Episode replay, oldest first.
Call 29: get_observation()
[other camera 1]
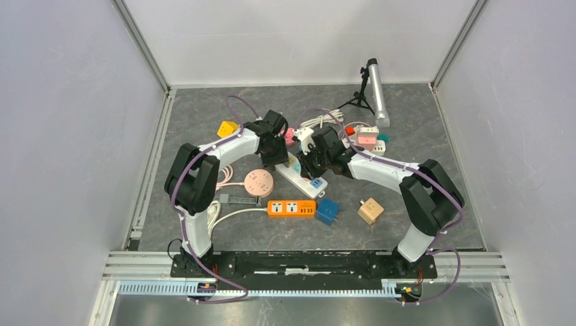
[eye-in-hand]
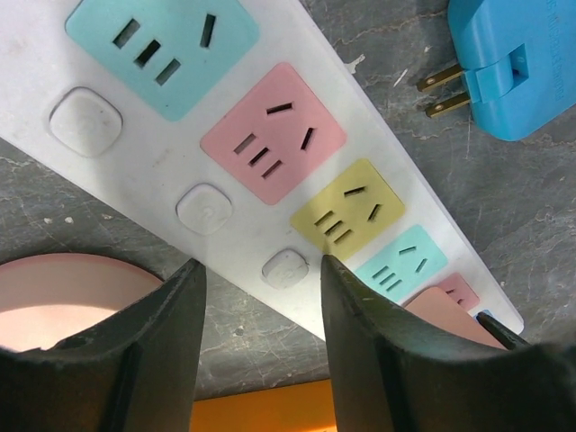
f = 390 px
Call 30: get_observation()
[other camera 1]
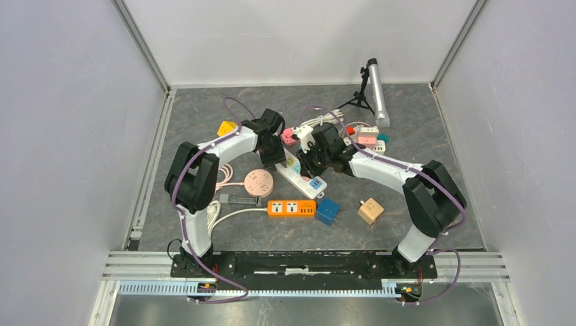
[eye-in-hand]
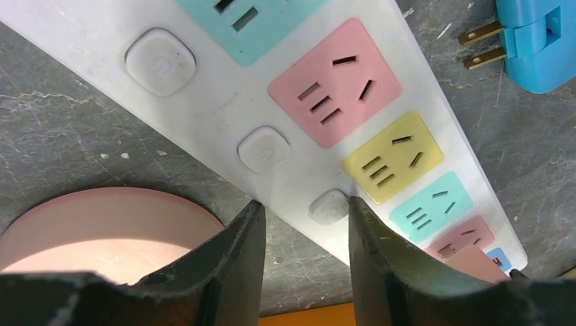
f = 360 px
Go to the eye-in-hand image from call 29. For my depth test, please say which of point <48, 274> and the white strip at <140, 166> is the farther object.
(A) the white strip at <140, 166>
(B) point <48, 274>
B
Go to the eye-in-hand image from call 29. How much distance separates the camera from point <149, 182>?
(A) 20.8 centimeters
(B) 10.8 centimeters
B
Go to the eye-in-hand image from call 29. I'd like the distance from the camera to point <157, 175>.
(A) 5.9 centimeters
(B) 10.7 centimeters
B
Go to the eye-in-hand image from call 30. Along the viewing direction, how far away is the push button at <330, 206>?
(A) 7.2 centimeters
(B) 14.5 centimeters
B
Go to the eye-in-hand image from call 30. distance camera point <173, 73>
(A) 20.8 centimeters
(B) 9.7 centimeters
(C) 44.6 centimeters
B
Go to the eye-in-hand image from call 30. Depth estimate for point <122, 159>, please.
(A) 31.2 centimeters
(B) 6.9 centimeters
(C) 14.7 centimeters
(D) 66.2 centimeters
C
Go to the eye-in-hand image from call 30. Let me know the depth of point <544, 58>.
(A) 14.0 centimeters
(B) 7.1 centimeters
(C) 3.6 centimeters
A
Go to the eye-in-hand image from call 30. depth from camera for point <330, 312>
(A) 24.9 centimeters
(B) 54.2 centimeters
A
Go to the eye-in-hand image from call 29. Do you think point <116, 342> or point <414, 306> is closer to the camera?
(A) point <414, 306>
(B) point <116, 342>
B
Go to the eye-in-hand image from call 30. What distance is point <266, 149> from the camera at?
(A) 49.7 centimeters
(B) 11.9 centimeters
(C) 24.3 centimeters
B
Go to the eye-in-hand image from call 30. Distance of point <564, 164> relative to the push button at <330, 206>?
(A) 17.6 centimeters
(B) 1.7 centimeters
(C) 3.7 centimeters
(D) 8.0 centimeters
A
